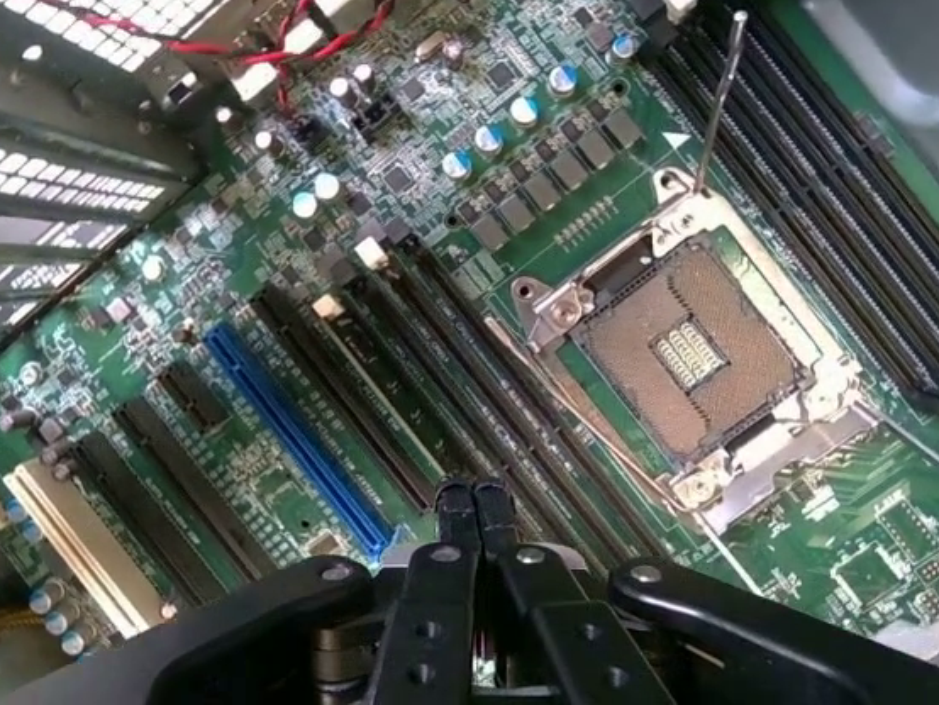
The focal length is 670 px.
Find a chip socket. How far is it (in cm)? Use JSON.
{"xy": [699, 365], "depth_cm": 21.1}
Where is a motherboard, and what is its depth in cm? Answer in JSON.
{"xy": [465, 265], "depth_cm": 21.7}
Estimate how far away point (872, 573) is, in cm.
21.0
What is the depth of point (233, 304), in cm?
22.4
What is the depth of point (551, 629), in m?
0.084
